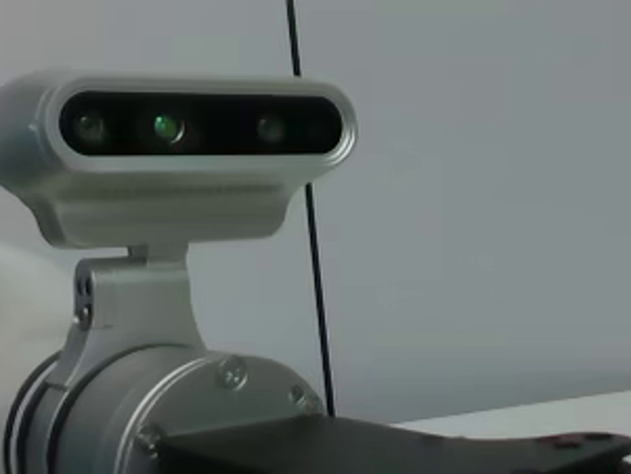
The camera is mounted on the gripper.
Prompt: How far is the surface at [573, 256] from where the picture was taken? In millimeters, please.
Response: 796 mm

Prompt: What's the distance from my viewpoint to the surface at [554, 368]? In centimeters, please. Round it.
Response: 81 cm

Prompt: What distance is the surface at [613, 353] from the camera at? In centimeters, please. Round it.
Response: 81 cm

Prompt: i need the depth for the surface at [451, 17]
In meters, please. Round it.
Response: 0.77 m

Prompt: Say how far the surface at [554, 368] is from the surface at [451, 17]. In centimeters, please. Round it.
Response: 23 cm

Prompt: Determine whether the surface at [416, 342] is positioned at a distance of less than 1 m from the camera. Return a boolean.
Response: True

